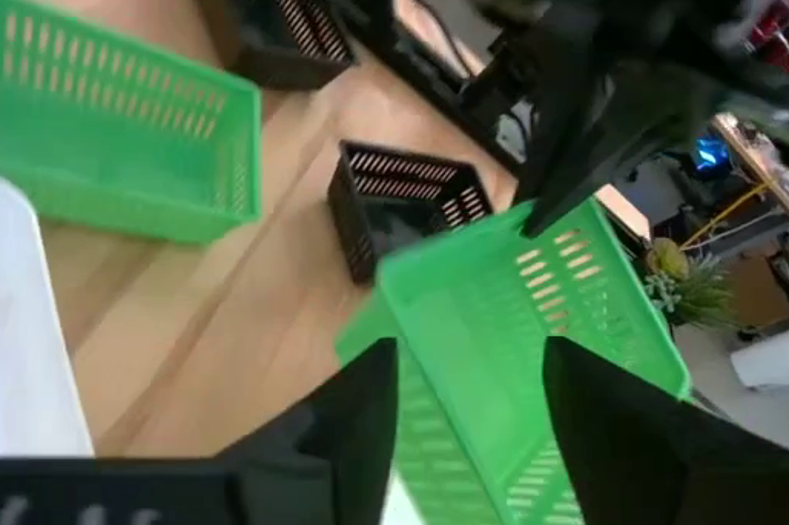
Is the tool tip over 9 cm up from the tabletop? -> Yes
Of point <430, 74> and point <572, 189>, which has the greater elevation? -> point <572, 189>
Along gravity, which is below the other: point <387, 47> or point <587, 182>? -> point <387, 47>
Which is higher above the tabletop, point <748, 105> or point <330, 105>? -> point <748, 105>
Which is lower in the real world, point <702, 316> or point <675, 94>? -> point <702, 316>
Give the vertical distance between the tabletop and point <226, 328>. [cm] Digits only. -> 0.0
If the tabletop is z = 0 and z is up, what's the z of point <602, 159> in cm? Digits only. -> 22.5
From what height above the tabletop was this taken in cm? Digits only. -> 28.8
